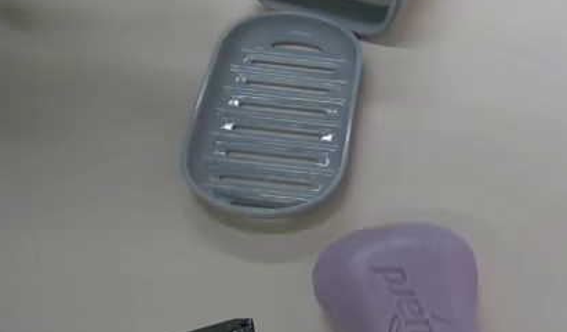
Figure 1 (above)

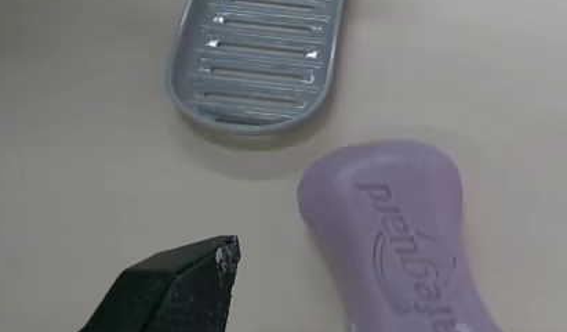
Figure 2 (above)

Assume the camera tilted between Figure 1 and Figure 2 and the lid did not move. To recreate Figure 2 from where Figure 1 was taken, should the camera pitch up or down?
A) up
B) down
B
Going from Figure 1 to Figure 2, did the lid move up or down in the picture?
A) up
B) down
A
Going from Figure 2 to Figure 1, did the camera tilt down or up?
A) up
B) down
A
